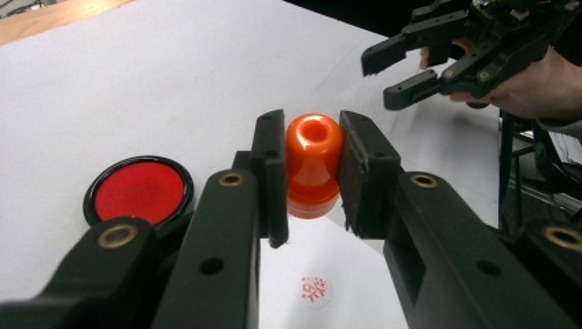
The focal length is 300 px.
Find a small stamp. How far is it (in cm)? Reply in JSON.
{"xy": [313, 165], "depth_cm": 10.0}
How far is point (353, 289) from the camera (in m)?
0.19
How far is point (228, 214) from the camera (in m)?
0.06
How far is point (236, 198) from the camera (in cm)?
6.9
